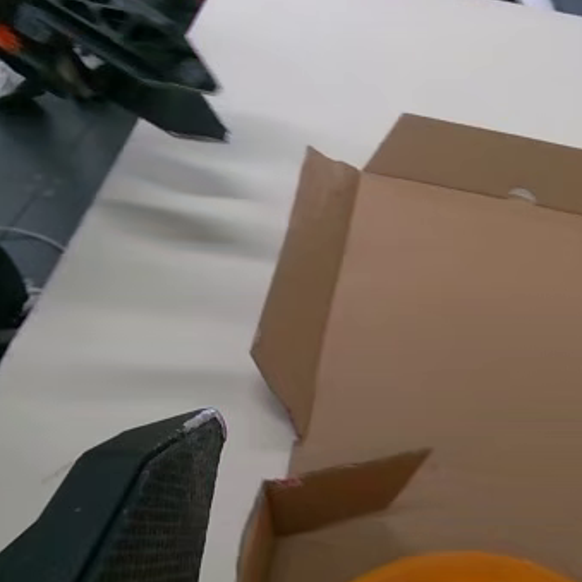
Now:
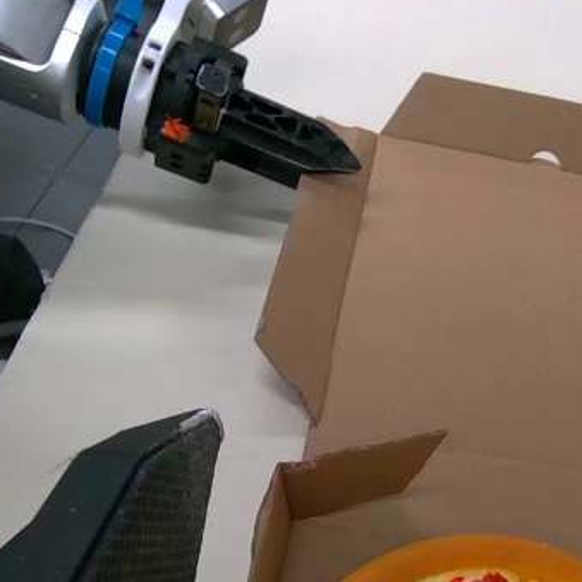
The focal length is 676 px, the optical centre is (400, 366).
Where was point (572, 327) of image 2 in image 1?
[554, 347]
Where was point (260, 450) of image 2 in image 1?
[247, 466]
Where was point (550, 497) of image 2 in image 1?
[530, 514]
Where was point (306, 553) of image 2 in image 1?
[291, 569]
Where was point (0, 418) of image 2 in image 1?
out of view
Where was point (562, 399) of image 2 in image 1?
[543, 418]
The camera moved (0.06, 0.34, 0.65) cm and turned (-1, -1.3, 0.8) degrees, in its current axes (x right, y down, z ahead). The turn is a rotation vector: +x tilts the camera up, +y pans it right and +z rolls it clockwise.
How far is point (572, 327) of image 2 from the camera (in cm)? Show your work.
Match in image 1: (554, 347)
Lens distortion: small
With the camera's turn undone = (554, 347) rotated by (1, 1.3, -0.8) degrees = (570, 333)
Shift in y = 333 - 327 = 6 px, too small to triangulate
Depth by eye ≈ 35.0 cm
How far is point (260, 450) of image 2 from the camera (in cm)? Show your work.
Match in image 1: (247, 466)
Lens distortion: small
With the camera's turn undone = (247, 466) rotated by (1, 1.3, -0.8) degrees = (265, 456)
Shift in y = 456 - 450 = 6 px, too small to triangulate
Depth by eye ≈ 28.0 cm
